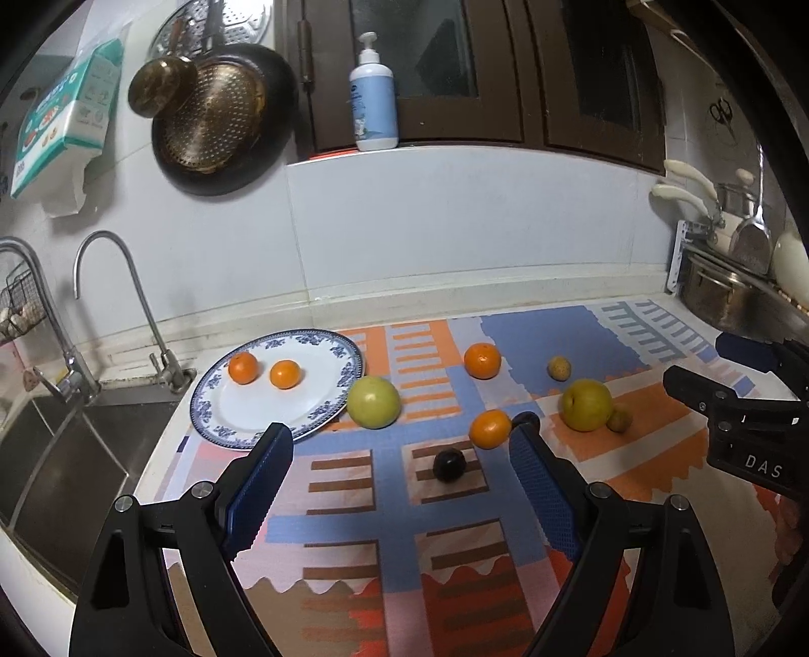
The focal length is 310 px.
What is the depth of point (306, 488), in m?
0.225
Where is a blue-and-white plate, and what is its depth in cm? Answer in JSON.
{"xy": [231, 414], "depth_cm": 30.4}
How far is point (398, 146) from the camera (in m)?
0.393
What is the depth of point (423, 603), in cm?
14.1
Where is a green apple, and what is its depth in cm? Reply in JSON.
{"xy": [374, 405], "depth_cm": 26.4}
